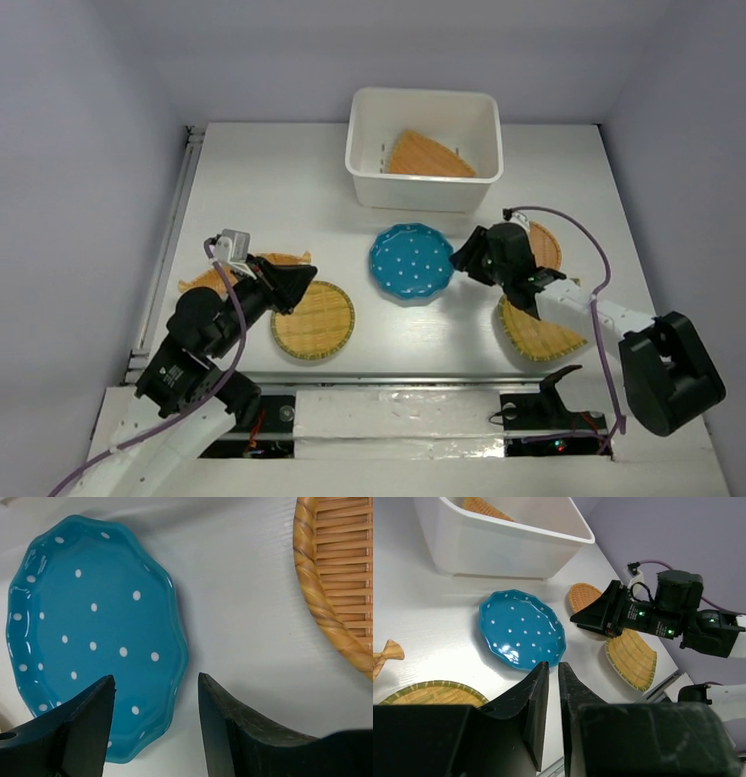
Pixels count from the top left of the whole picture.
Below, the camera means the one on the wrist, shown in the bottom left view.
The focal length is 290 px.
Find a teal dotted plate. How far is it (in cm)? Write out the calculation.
Location: (92, 629)
Edge pixels: (68, 517), (124, 762)
Span in pixels = sqrt((124 - 68)^2 + (762 - 517)^2) = 251 px
Physical span: about 19.0 cm
Distance = focal length * physical span / span in pixels = 290 * 19.0 / 251 = 22.0 cm
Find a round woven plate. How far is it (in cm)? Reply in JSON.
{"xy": [355, 563], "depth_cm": 13.7}
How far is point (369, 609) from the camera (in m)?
0.136
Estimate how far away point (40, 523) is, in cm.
27.2
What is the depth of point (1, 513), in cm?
30.3
